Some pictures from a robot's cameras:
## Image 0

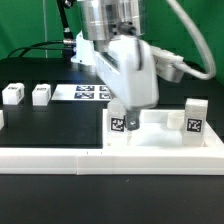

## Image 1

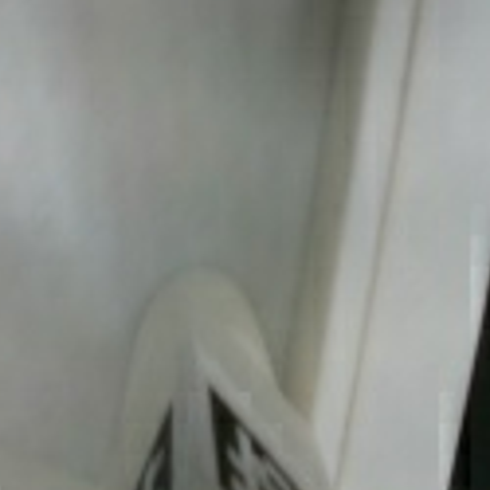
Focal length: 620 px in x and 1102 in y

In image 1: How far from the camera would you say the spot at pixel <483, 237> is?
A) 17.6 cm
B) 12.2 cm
B) 12.2 cm

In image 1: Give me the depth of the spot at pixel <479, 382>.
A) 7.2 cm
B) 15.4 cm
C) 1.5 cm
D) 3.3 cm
B) 15.4 cm

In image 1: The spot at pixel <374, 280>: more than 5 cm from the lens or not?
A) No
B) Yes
B) Yes

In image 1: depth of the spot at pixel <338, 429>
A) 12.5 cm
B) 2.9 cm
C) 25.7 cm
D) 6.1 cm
A) 12.5 cm

